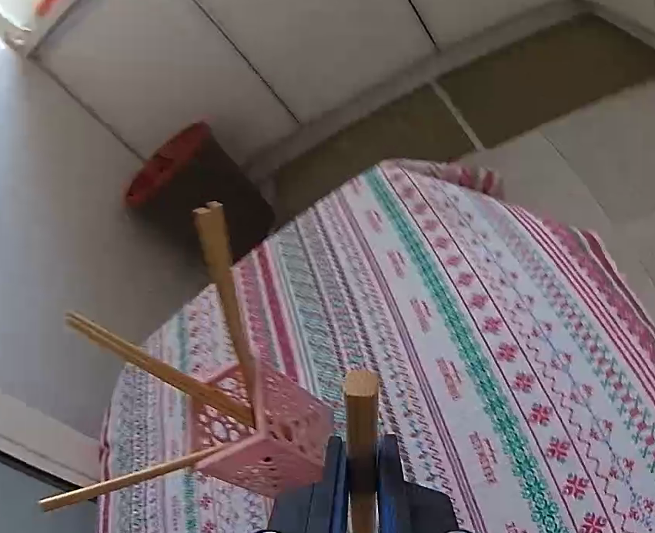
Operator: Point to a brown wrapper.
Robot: I can't see the brown wrapper here.
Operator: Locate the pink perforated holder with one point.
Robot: (260, 440)
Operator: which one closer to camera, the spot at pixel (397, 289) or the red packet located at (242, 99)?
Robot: I don't see a red packet.
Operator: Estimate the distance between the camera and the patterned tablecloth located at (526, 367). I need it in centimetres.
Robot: about 31.5 centimeters
